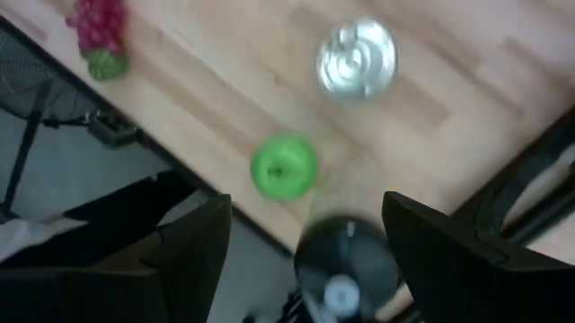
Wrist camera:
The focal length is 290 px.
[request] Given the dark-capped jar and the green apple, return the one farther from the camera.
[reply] the green apple
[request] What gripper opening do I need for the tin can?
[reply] 81 millimeters
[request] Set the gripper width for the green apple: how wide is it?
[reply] 77 millimeters
